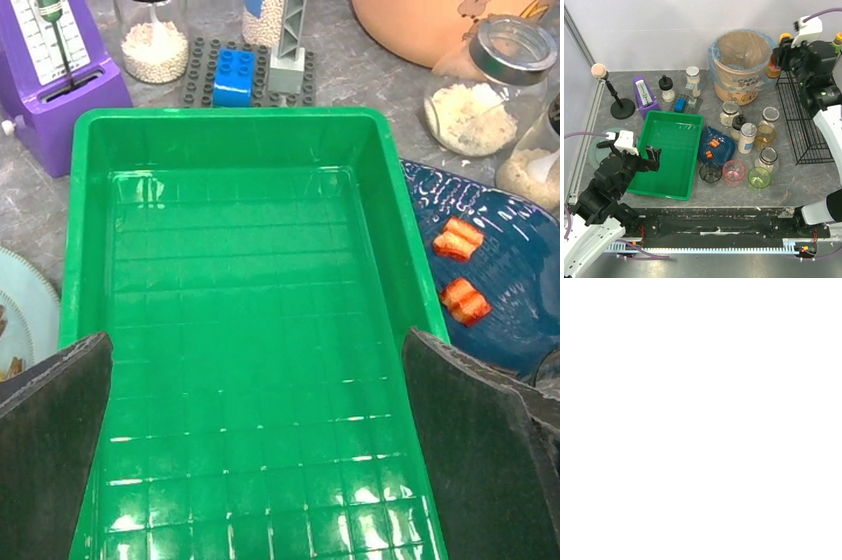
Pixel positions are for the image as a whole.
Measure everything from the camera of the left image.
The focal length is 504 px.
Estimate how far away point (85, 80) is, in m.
0.396
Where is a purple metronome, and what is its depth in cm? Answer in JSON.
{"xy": [48, 60], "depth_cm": 36.6}
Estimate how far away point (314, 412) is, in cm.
35.6
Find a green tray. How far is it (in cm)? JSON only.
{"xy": [252, 129], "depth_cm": 40.8}
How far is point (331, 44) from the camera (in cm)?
53.8
